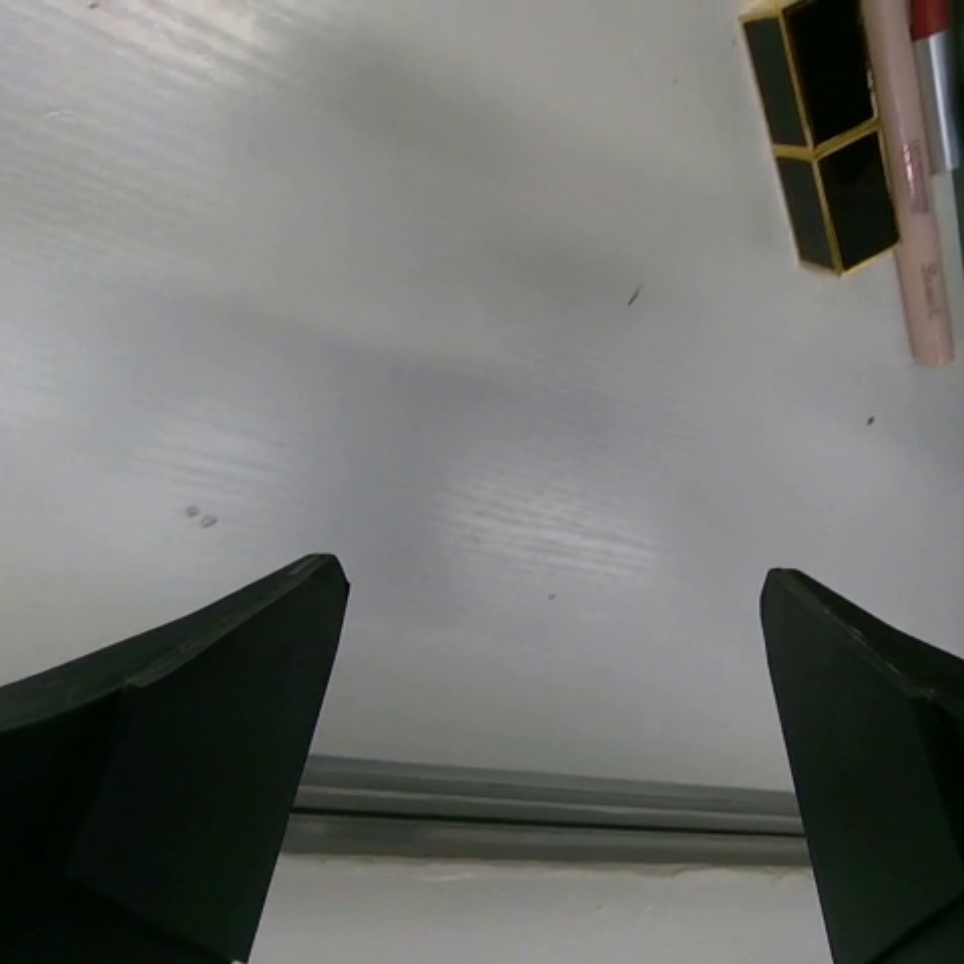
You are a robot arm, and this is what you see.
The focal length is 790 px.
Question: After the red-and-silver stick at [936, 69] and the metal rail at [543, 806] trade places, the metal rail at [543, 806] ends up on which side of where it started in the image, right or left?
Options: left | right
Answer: right

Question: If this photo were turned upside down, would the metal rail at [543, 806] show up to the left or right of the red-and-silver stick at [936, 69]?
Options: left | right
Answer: right

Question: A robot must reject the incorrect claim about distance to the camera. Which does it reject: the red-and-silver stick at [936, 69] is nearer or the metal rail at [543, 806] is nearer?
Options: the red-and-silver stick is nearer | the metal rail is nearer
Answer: the metal rail is nearer

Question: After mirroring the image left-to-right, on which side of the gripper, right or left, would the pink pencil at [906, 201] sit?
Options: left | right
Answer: left

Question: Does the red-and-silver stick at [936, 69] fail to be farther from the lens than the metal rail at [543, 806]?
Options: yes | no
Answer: yes

